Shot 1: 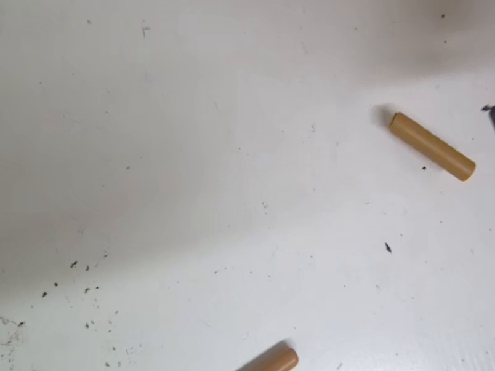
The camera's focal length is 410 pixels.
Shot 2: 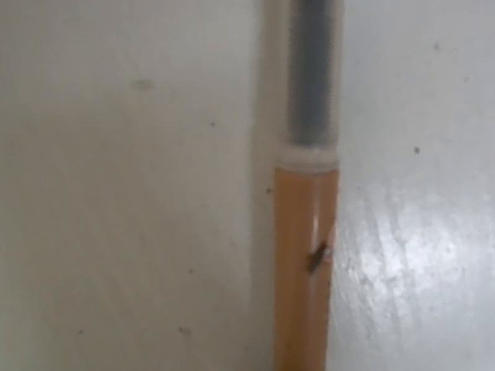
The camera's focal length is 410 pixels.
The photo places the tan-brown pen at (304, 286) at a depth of 0.078 metres.
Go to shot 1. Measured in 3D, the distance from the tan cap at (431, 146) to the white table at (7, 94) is 0.239 metres.
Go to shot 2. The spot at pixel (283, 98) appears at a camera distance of 0.077 metres.
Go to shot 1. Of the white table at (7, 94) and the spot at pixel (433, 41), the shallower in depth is the white table at (7, 94).
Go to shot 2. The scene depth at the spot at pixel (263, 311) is 0.089 metres.
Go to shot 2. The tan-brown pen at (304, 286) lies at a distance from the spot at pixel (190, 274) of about 0.024 metres.
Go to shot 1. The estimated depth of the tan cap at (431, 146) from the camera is 0.252 metres.
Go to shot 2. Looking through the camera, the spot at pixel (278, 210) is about 0.078 metres away.
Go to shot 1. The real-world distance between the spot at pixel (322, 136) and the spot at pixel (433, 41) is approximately 0.105 metres.
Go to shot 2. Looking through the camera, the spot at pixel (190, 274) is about 0.087 metres away.
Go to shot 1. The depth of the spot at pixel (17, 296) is 0.205 metres.
